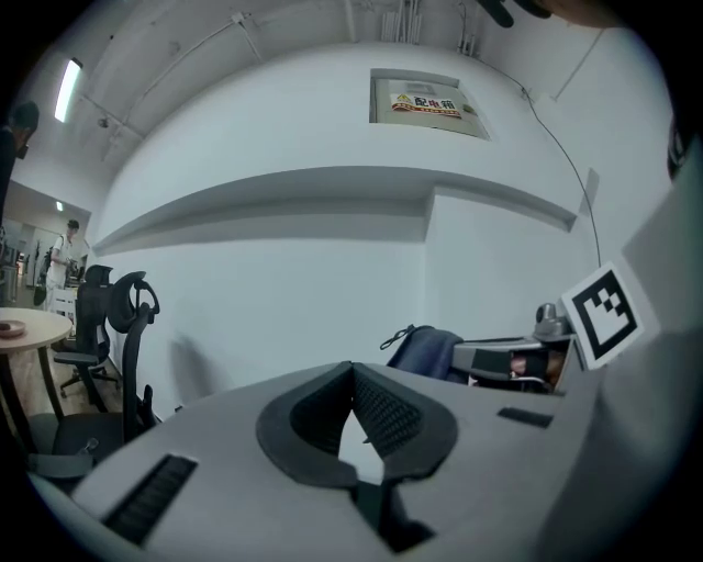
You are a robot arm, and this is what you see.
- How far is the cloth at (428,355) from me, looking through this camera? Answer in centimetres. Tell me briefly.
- Roughly 15.9 cm.
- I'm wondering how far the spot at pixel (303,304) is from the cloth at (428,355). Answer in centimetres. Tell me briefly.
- Roughly 45.3 cm in a straight line.
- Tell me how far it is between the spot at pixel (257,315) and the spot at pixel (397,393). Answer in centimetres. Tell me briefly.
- Estimated: 61.4 cm.
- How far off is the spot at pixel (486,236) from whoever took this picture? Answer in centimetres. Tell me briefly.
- Roughly 39.1 cm from the viewpoint.
